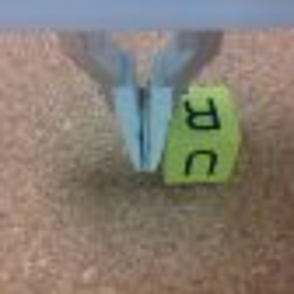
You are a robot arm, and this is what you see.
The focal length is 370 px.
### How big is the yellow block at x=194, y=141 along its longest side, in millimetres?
45 mm

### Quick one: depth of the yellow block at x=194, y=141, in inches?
6.4 in

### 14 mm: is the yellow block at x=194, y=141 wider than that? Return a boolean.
true

